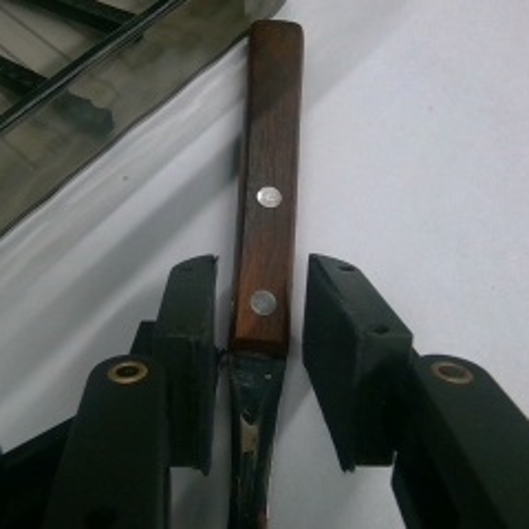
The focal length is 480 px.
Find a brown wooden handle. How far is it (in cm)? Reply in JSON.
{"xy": [274, 56], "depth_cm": 13.5}
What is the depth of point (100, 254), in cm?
12.2
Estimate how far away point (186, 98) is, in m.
0.141
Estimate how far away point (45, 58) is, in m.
0.143
